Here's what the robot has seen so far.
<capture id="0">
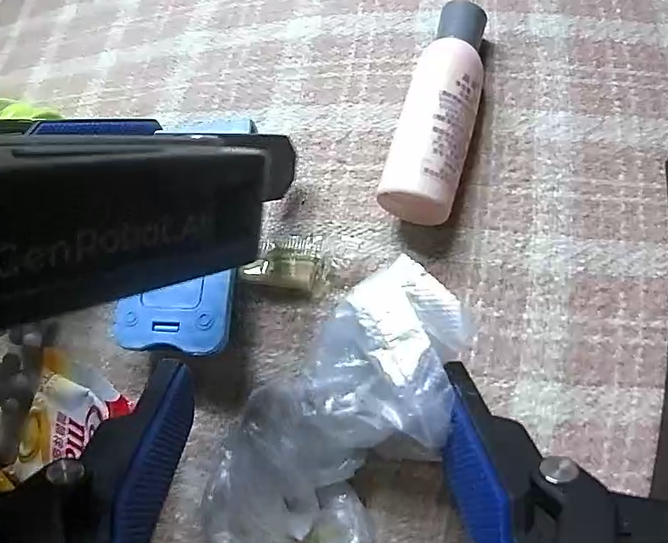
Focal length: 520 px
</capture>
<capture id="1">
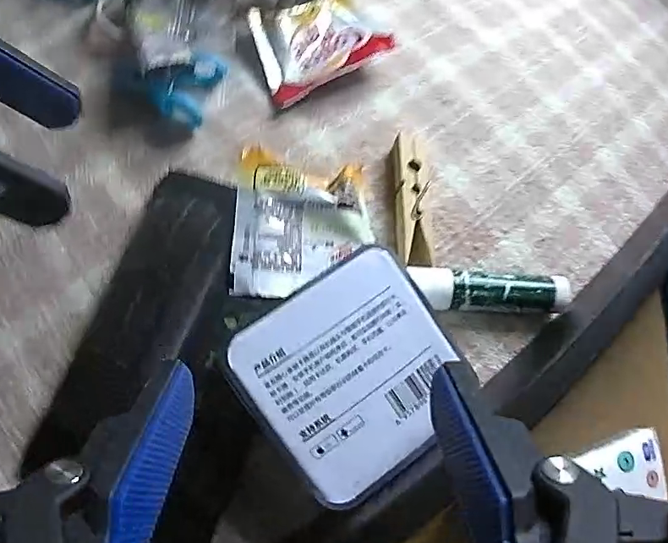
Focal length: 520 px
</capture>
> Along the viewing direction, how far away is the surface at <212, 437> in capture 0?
~14.6 cm
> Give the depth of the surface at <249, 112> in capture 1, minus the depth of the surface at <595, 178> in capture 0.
9.3 cm
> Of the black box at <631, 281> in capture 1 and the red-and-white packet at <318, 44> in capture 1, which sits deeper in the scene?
The red-and-white packet
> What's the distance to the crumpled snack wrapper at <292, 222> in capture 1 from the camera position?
~19.7 cm
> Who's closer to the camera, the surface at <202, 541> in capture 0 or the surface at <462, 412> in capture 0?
The surface at <462, 412> in capture 0
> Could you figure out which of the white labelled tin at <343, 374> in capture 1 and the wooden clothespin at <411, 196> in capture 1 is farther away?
The wooden clothespin
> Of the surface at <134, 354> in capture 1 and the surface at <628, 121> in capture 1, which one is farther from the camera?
The surface at <628, 121> in capture 1
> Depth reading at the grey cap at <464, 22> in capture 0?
~14.3 cm
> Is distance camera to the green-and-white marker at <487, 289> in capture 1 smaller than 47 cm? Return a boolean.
True
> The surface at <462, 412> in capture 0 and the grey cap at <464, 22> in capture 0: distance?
~11.3 cm
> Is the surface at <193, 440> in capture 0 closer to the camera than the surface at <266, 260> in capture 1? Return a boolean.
True
